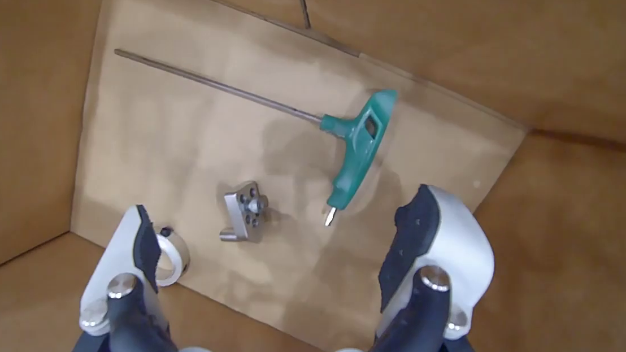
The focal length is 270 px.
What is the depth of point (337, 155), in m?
0.178
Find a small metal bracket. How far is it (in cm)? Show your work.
Position in the image: (245, 213)
Opposite edges: (241, 241), (247, 182)
Size in the image = √((247 − 241)² + (241 − 182)²) = 59 px
Real size ≈ 3.9 cm
Depth = focal length × real size ÷ size in the image = 270 × 3.9 ÷ 59 = 17.8 cm
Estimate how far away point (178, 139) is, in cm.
19.5
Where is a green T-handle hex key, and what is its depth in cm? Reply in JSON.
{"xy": [359, 147], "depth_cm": 15.7}
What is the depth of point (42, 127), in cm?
17.9
